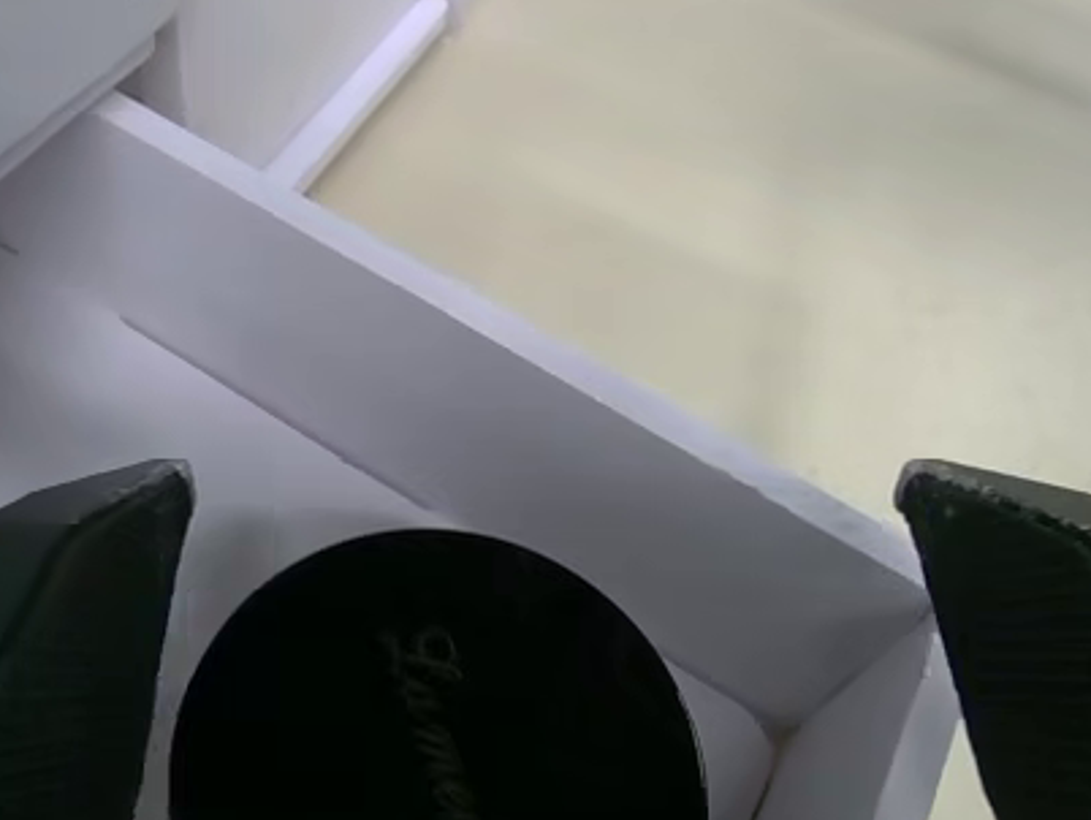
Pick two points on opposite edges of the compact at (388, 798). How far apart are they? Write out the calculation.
Real size ≈ 4.3 cm
Edge pixels: (175, 798), (706, 798)
Size in pixels = 706 - 175 = 531 px
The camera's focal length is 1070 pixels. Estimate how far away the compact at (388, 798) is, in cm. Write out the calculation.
Distance from the camera = focal length × real size / size in pixels = 1070 × 4.3 / 531 = 8.7 cm
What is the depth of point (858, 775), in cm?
9.6
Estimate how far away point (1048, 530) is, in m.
0.071
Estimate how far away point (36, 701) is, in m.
0.061
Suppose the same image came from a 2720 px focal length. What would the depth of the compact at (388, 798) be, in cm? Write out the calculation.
Distance from the camera = focal length × real size / size in pixels = 2720 × 4.3 / 531 = 22.0 cm
